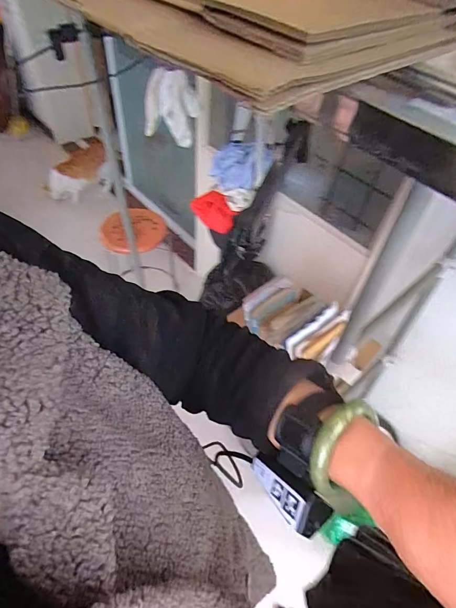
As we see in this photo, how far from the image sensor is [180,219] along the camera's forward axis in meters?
1.981

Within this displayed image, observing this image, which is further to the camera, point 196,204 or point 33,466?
point 196,204

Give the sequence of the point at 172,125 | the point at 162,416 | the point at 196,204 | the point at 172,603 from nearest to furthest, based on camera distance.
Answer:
the point at 172,603
the point at 162,416
the point at 172,125
the point at 196,204

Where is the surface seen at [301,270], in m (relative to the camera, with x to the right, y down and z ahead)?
(0.260, -0.119, 1.250)

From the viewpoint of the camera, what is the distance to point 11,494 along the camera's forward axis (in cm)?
14.6

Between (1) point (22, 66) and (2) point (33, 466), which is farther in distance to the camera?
(1) point (22, 66)

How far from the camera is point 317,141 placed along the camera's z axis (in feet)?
2.883

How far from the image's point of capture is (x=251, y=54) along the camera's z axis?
10.43 inches

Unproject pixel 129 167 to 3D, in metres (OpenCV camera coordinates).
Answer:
(-0.571, -0.787, 2.046)

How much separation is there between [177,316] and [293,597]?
1.189m

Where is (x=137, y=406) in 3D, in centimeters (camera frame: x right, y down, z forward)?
(-6.2, 7.0, 24.1)

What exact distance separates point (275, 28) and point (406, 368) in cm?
108.9

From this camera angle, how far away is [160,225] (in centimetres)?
146.8

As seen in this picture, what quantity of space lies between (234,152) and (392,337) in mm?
688

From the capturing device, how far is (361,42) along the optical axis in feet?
0.854

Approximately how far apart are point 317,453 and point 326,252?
3.095 feet

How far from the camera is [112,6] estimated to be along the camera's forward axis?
0.345 m

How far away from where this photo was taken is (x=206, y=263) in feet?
6.719

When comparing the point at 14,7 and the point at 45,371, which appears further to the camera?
the point at 14,7

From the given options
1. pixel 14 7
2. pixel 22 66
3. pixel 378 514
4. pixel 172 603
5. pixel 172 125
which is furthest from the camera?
pixel 22 66

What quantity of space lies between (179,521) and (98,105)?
240.4 cm

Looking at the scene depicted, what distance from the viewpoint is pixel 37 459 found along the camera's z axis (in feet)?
0.503

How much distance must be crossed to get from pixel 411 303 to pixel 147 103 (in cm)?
86.0
